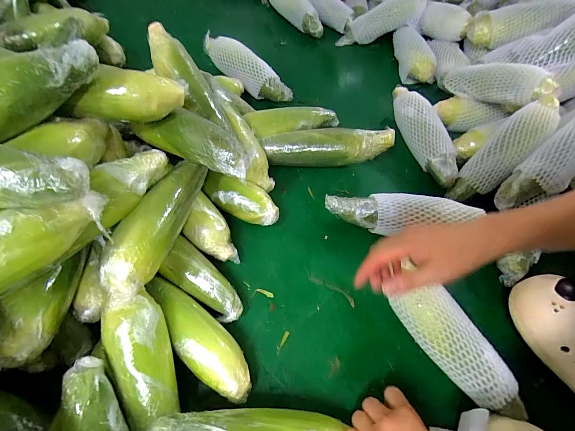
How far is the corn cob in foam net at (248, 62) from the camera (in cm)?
69.2
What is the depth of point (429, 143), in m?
0.588
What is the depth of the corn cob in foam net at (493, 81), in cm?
61.6
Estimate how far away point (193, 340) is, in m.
0.373
